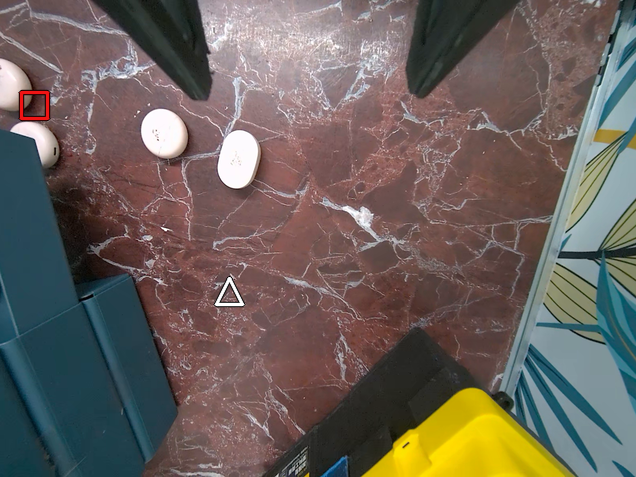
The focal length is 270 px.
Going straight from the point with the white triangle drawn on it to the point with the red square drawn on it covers 307 millimeters.
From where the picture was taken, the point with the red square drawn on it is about 304 millimeters away.
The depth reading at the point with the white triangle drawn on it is 349 millimeters.
